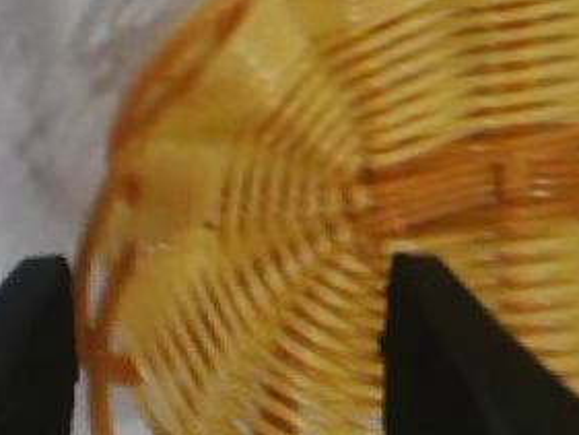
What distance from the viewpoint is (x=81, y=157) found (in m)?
0.187

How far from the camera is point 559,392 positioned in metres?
0.094

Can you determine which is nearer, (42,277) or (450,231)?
(42,277)

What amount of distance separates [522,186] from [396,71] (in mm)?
31

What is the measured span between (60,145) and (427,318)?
99mm

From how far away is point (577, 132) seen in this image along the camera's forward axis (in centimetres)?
17.9

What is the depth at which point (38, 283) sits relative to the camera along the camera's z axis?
111 mm

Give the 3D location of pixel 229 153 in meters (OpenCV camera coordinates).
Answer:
(-0.009, -0.010, 0.165)

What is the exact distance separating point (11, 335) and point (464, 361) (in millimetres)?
42

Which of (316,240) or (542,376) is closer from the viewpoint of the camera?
(542,376)

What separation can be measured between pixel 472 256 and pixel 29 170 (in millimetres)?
78

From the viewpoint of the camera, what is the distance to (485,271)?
0.183 m

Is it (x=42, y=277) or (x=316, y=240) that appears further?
(x=316, y=240)

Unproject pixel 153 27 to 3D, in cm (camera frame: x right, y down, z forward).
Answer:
(-2.4, -3.3, 18.2)

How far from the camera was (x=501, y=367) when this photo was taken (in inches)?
3.85

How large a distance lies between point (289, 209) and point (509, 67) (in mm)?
42

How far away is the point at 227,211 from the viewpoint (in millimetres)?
168

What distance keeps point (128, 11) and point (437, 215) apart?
0.206 feet

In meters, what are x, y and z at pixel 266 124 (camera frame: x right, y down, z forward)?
(-0.003, -0.014, 0.164)

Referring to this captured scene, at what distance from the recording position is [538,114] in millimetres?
176

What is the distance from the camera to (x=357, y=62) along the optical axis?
0.165 metres
